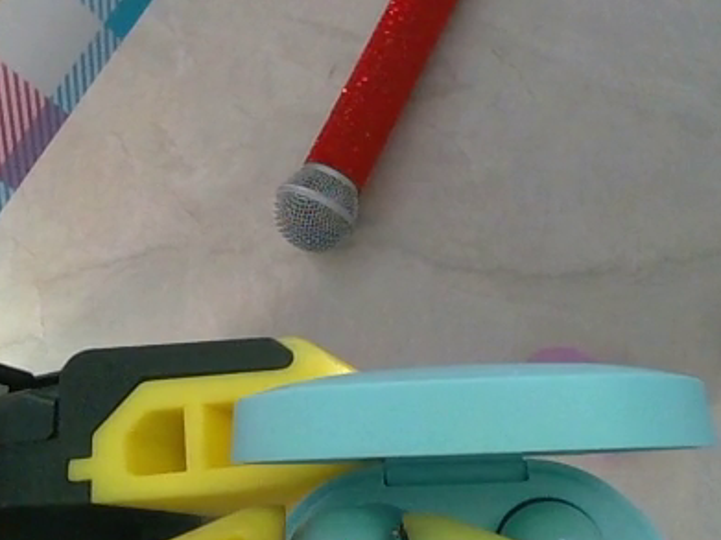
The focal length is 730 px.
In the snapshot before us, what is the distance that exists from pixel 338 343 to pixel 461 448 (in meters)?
0.353

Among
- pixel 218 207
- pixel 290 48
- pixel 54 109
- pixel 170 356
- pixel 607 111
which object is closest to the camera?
pixel 170 356

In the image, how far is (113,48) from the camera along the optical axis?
27.03 inches

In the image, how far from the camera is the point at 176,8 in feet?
2.003

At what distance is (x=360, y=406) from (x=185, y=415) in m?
0.049

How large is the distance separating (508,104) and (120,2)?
416mm

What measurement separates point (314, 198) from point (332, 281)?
0.057m

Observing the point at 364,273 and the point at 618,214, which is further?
the point at 364,273

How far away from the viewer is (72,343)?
1.663ft

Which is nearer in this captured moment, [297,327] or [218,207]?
[297,327]

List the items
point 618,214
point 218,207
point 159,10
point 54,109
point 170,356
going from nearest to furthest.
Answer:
point 170,356, point 618,214, point 218,207, point 159,10, point 54,109

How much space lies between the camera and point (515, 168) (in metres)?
0.425

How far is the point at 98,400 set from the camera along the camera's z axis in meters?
0.116

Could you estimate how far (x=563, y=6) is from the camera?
0.458 m

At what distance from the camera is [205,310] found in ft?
1.549

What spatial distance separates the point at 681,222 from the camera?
1.236 ft

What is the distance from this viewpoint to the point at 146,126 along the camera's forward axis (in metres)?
0.566

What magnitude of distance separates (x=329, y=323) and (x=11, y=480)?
322mm

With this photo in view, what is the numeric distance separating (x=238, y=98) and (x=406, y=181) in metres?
0.164

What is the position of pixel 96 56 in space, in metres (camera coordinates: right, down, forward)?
(-0.249, -0.202, 0.675)

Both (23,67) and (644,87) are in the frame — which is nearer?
(644,87)

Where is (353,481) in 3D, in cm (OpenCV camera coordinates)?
(-0.1, 3.2, 10.8)

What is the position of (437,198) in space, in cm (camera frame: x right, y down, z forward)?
(4.6, -4.3, 43.8)
